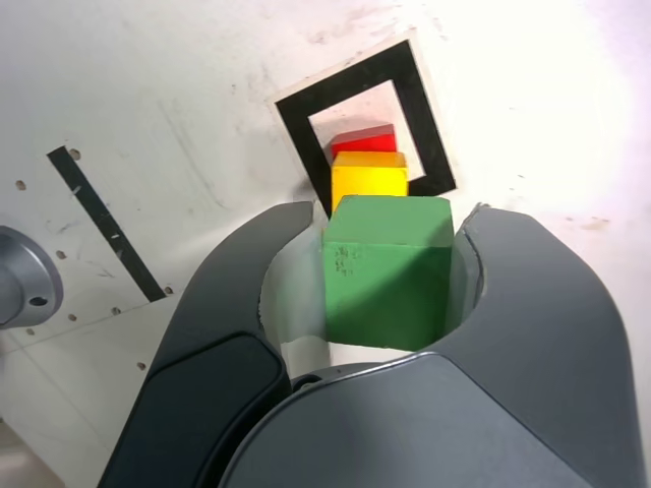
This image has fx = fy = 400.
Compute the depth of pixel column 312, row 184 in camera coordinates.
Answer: Its depth is about 301 mm.
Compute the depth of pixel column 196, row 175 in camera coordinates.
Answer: Its depth is about 309 mm.
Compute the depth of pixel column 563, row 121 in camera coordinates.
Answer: Its depth is about 260 mm.
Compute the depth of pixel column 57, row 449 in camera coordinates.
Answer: Its depth is about 486 mm.
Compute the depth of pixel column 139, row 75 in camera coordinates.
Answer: Its depth is about 283 mm.
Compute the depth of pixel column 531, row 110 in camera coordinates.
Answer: Its depth is about 260 mm.
